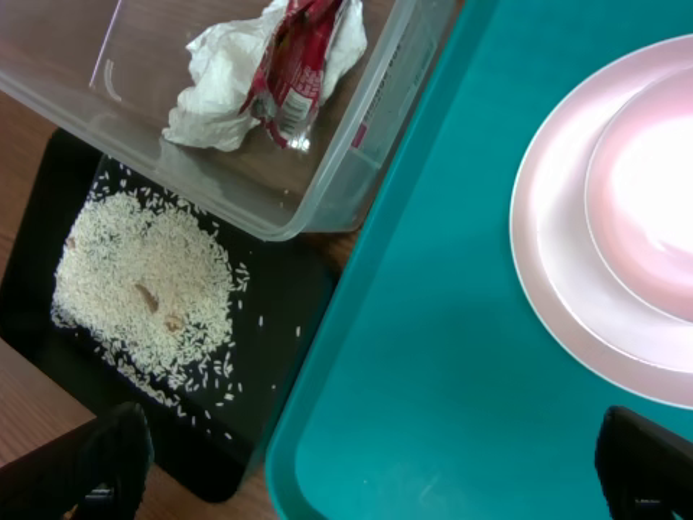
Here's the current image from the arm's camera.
the round plate near (690, 366) horizontal offset from tool tip (centimeters):
right: 16
forward distance from the gripper tips along the tool axis to the round plate near (690, 366) (centimeters):
12
